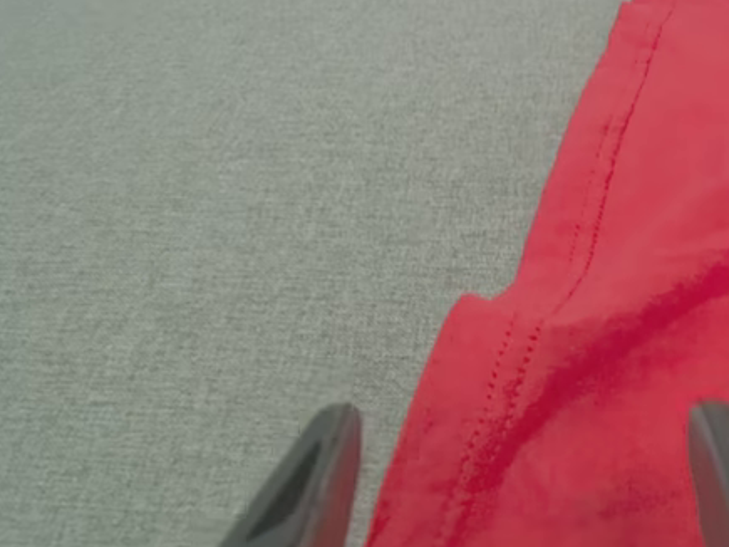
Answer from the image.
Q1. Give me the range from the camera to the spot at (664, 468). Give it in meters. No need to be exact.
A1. Roughly 0.15m.

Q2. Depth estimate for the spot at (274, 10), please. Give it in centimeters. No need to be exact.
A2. Maybe 37cm.

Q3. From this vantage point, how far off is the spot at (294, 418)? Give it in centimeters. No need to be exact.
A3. 19cm, roughly.

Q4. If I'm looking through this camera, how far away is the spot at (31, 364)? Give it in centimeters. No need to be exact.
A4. Its depth is about 21cm.

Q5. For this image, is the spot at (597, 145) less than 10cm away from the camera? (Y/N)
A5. N

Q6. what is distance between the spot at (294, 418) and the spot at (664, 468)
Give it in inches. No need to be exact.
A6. Looks like 3in.

